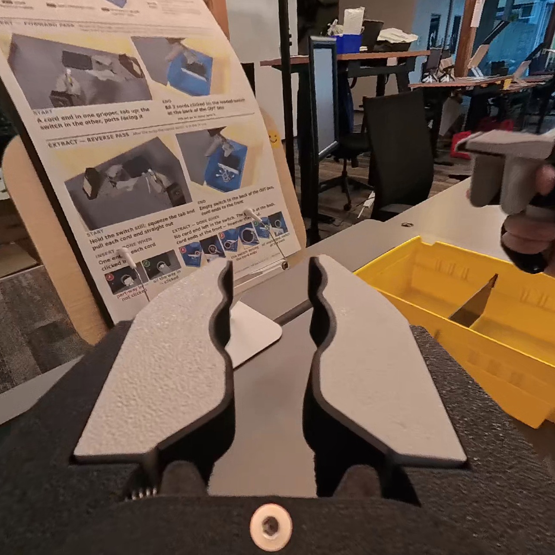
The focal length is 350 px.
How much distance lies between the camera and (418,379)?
0.078 metres

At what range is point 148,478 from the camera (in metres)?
0.062

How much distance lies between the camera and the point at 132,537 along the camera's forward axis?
0.154 feet

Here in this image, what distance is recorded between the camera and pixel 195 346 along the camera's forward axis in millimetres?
85

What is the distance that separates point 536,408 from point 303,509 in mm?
461

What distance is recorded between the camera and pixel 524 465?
0.202 ft

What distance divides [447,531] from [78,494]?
57mm

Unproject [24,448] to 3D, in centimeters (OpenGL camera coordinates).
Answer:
(-4.5, -3.1, -6.2)

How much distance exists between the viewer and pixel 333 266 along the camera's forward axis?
0.120m

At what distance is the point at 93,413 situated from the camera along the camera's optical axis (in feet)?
0.224

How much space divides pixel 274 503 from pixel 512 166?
30.4cm

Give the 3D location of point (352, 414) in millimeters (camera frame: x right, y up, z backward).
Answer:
(15, -28, -69)

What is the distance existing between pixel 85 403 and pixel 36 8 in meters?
0.463

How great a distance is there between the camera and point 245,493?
35.9cm

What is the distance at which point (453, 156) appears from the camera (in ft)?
14.754

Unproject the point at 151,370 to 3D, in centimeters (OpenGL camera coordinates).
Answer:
(-2.8, -2.1, -7.8)
